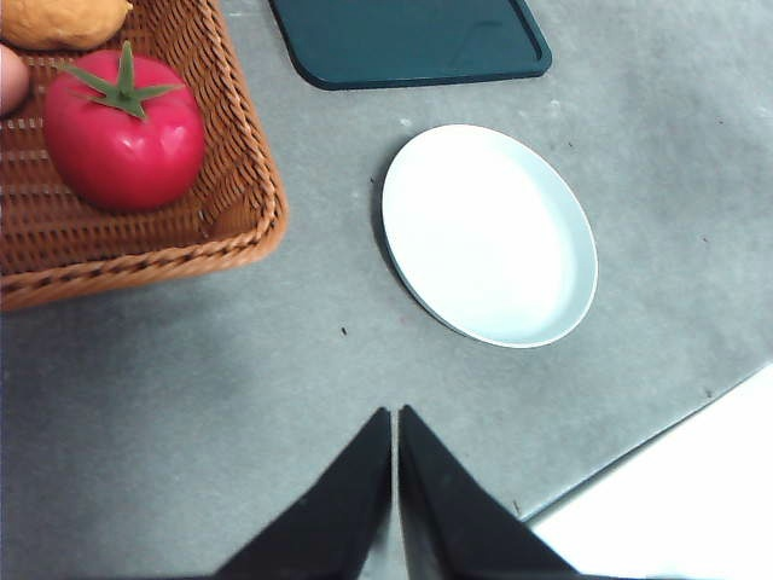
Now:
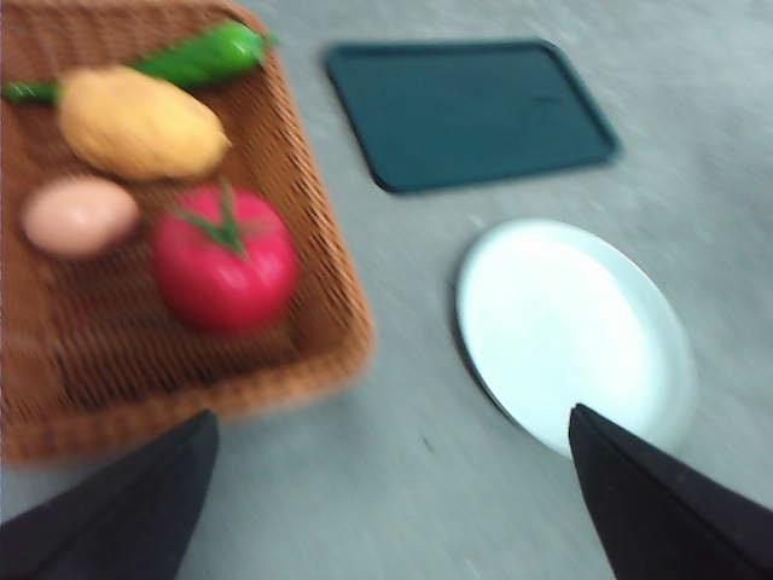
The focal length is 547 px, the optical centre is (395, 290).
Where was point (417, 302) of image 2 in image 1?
[339, 197]
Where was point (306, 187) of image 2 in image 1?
[216, 59]
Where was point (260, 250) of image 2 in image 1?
[163, 118]
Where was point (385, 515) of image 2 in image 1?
[300, 396]
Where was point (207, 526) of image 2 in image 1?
[112, 403]
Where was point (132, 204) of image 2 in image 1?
[21, 66]
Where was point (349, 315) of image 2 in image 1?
[262, 193]
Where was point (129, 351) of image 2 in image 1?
[22, 226]
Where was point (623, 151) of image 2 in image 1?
[554, 64]
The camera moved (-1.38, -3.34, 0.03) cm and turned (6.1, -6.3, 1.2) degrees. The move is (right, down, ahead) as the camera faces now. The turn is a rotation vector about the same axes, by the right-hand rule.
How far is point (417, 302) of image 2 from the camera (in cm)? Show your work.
In image 1: (339, 197)
Lens distortion: small
Without the rotation = (339, 197) rotated by (-6.1, 6.3, -1.2) degrees = (398, 257)
Parallax in y = 257 - 302 = -45 px
Pixels from centre = 257 - 290 = -33 px
Depth = (focal length × move down - pixels from centre × move ahead) / parallax = (547 × (-3.34) - (-33) × 0.03) / (-45) = (-1826.98 - (-0.99)) / (-45) = -1825.99 / (-45) = 40.6 cm
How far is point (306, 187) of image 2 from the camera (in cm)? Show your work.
In image 1: (216, 59)
Lens distortion: small
Without the rotation = (216, 59) rotated by (-6.1, 6.3, -1.2) degrees = (282, 133)
Parallax in y = 133 - 187 = -54 px
Pixels from centre = 133 - 290 = -157 px
Depth = (focal length × move down - pixels from centre × move ahead) / parallax = (547 × (-3.34) - (-157) × 0.03) / (-54) = (-1826.98 - (-4.71)) / (-54) = -1822.27 / (-54) = 33.7 cm
